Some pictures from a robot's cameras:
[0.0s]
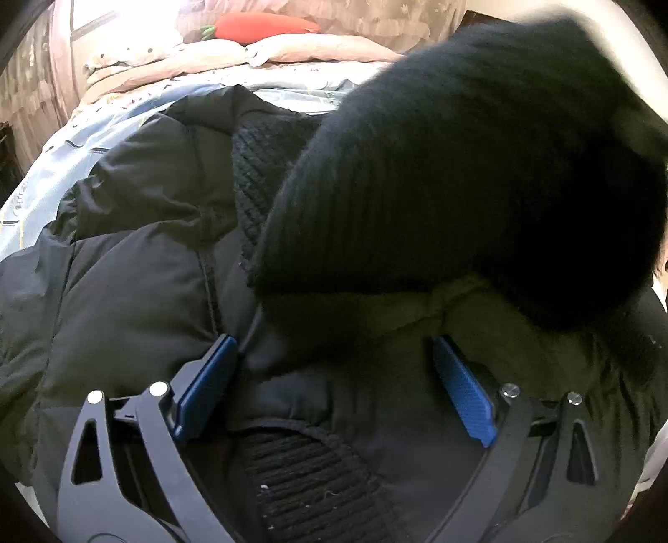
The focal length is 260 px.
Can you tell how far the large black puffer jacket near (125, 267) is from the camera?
3.9 in
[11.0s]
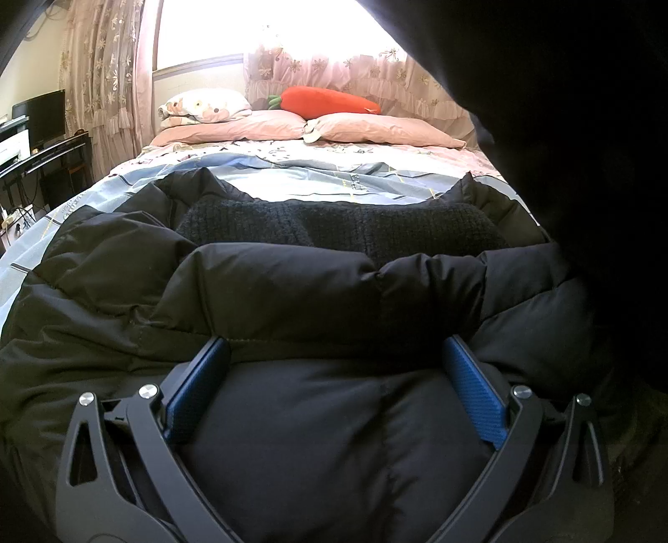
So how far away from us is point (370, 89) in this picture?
42.7 in
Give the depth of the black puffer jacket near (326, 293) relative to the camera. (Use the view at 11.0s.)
4.2 in
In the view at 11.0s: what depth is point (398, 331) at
4.3 in
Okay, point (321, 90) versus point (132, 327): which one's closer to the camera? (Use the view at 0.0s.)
point (132, 327)
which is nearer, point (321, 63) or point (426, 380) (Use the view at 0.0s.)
point (426, 380)
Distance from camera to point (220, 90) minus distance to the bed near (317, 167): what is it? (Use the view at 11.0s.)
12.3 in
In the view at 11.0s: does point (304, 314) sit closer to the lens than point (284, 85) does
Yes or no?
yes
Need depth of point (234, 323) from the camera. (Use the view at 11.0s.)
4.1 in
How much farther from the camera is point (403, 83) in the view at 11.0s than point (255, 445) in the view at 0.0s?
39.2 in
